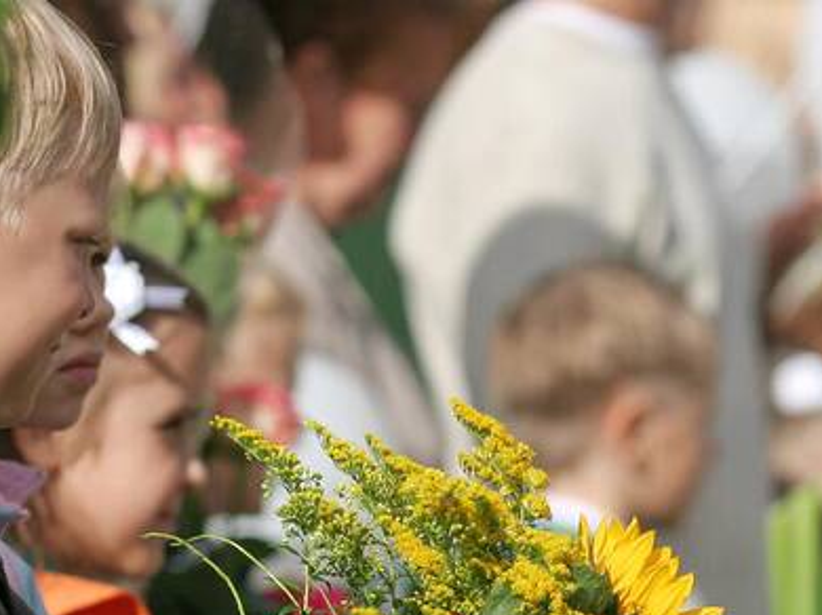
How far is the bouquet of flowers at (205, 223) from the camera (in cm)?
667.7
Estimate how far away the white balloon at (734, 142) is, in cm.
1127.4
